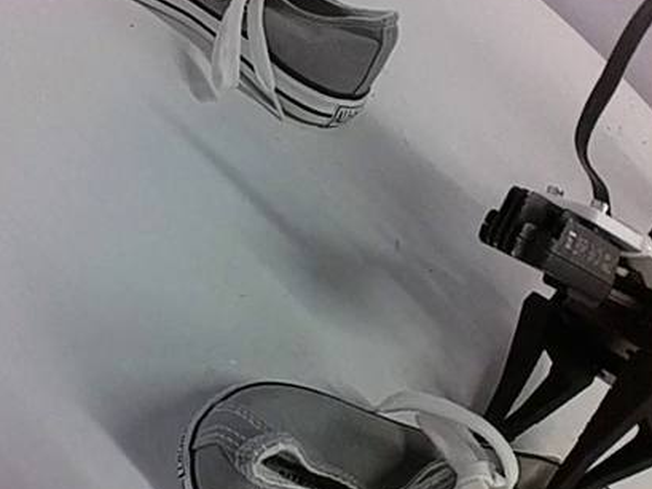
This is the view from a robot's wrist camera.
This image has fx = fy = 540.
Point (566,82) has a depth from the camera of 49.9cm.
Point (289,462) has a depth from the camera of 17.3cm.
Point (624,274) has a depth from the camera of 21.4cm.
Point (361,386) has a depth from the camera of 24.4cm.
